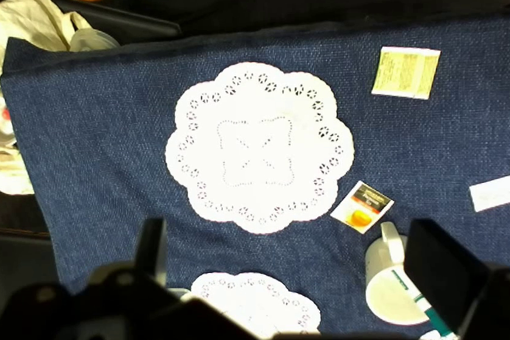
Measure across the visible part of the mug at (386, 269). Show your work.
Actual span ≈ 11.6 cm
Opposite edges: (378, 238), (401, 325)
Span in the image = √((401 − 378)² + (325 − 238)²) = 90 px
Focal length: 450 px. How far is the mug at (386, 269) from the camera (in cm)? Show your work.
Distance from the camera = focal length × actual span / span in the image = 450 × 11.6 / 90 = 58.0 cm
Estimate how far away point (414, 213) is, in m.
0.606
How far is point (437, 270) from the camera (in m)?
0.139
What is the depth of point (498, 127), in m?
0.538
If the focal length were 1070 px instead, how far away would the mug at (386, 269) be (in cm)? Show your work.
Distance from the camera = focal length × actual span / span in the image = 1070 × 11.6 / 90 = 137.9 cm
